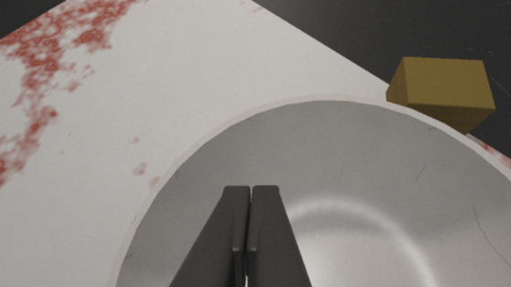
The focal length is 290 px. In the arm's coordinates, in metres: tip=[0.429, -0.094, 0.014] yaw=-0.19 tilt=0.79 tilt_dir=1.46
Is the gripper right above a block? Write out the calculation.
Block: at (443, 91)
Spot straight below the gripper: (258, 214)
Error right in the picture ≈ 0.075 m
Error up in the picture ≈ 0.040 m
Picture right, in the arm's axes = (cos(yaw), sin(yaw)) = (cos(-0.19), sin(-0.19)) = (0.982, -0.189)
Picture up, in the arm's axes = (-sin(yaw), cos(yaw)) = (0.189, 0.982)
Move = error right × picture right + error up × picture up = 0.075 × (0.982, -0.189) + 0.040 × (0.189, 0.982) = (0.081, 0.025) m
New position = tip + move = (0.429, -0.094) + (0.081, 0.025) = (0.510, -0.069) m
Length of the move = √(0.081² + 0.025²) = 0.085 m
Lined up (within 0.02 m)? 0.085 ≥ 0.02, so no
